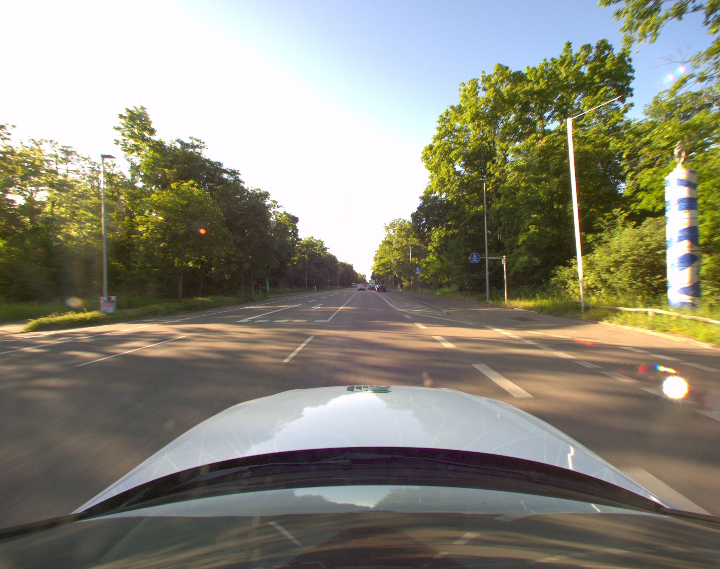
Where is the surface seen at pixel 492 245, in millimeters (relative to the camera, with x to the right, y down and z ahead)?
(12011, -3494, 25313)

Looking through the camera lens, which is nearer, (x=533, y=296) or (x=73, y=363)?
(x=73, y=363)

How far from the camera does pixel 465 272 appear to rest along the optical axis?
24.2m

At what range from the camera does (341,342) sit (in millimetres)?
7178

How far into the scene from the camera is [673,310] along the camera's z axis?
7755 millimetres

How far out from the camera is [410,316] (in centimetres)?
1317

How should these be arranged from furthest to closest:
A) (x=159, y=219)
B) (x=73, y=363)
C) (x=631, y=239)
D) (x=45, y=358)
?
1. (x=159, y=219)
2. (x=631, y=239)
3. (x=45, y=358)
4. (x=73, y=363)

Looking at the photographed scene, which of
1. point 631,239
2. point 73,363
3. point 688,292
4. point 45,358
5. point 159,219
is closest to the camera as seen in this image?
point 73,363

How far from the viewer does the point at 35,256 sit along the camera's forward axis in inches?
865

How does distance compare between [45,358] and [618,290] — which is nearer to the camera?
[45,358]

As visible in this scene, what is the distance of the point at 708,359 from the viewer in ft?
17.2

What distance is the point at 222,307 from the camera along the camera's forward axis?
70.5 ft

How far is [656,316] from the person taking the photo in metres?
8.14

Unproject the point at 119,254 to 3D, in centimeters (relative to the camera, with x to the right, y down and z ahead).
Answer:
(-2817, -324, 3092)

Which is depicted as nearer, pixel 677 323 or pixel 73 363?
pixel 73 363

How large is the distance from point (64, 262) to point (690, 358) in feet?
128

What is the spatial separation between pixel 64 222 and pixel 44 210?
2022 mm

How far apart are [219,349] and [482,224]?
19928 millimetres

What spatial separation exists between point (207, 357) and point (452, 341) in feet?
19.4

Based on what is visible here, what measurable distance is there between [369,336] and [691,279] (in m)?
10.5

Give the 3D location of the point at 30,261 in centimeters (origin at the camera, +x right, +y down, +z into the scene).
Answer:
(-2700, -168, 2175)

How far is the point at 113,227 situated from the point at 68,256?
28.4 feet

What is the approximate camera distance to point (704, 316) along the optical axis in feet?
24.9
